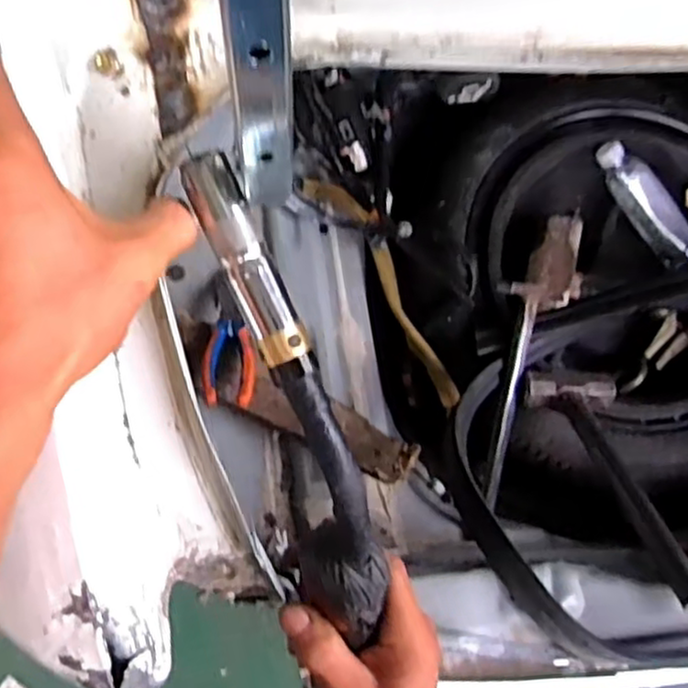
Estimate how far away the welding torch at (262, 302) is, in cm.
33.7
